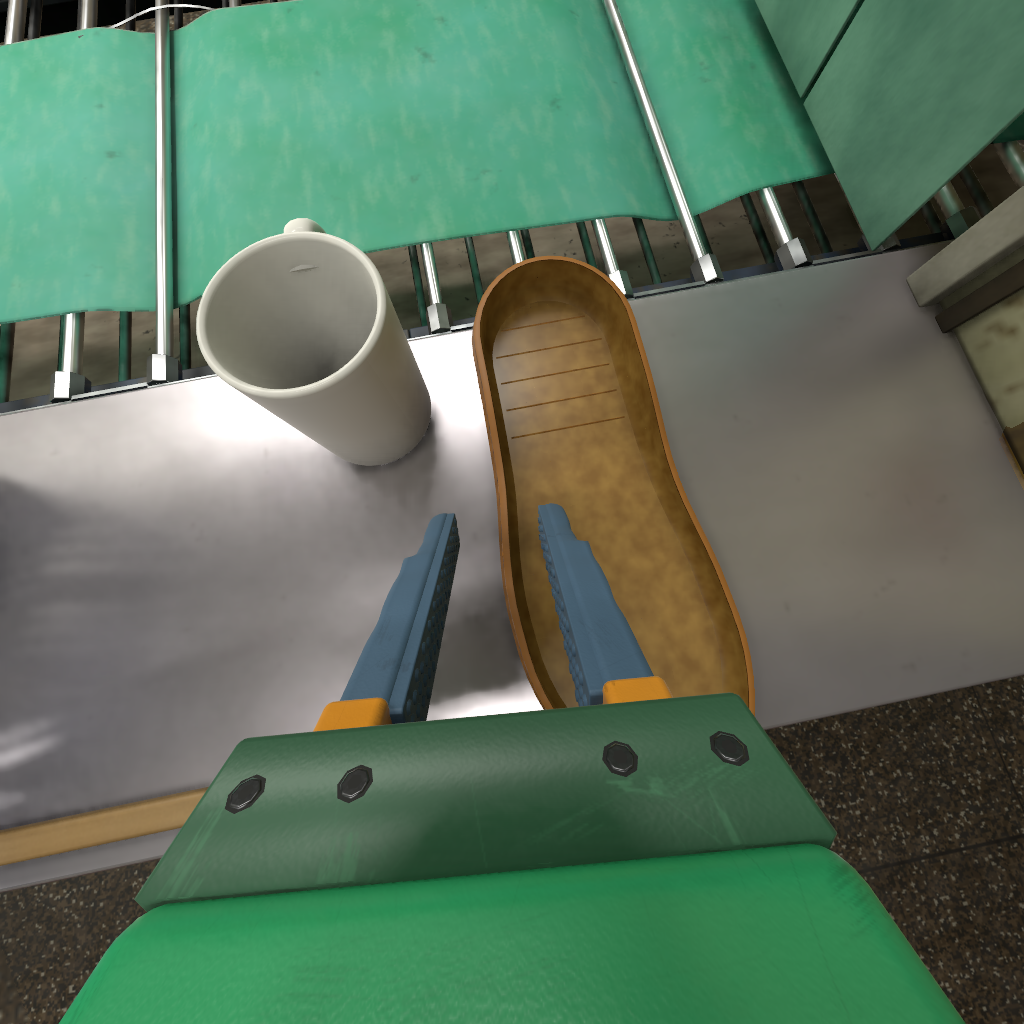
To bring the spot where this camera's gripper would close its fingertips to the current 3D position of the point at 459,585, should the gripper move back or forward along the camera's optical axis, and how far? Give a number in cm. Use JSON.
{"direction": "forward", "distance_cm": 5.5}

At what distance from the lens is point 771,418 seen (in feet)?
0.793

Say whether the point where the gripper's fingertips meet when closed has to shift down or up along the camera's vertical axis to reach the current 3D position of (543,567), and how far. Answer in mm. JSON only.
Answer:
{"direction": "down", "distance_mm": 25}

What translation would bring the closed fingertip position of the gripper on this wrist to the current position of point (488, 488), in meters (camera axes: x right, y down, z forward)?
(-0.009, -0.021, 0.067)

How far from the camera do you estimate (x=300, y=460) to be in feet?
0.790

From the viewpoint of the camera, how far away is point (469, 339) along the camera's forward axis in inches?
10.10

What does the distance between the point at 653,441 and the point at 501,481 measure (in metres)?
0.089

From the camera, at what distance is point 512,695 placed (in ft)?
0.691

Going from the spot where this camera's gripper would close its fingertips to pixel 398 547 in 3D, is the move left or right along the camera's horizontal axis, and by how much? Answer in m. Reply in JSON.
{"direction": "left", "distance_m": 0.065}

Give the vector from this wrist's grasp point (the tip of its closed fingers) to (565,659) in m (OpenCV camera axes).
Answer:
(0.034, 0.071, 0.024)

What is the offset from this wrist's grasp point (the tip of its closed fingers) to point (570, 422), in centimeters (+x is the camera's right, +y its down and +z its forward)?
(4.1, -6.0, 5.1)

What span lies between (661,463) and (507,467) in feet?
0.282

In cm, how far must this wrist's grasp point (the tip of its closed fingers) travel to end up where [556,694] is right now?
9.3

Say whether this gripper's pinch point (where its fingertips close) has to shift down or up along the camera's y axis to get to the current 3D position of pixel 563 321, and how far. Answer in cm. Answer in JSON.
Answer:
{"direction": "up", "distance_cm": 12.7}

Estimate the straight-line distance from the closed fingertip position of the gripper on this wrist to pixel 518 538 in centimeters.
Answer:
4.0

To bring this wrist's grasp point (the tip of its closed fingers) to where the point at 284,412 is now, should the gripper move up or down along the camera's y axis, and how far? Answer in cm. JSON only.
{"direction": "up", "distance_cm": 5.0}

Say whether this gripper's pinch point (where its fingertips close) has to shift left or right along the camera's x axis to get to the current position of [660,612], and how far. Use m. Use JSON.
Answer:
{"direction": "right", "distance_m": 0.086}

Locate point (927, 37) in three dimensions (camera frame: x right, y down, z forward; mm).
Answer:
(258, -294, 227)

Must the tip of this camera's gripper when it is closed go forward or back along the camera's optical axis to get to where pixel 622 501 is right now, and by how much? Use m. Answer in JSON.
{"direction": "forward", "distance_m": 0.041}

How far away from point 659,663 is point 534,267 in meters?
0.234
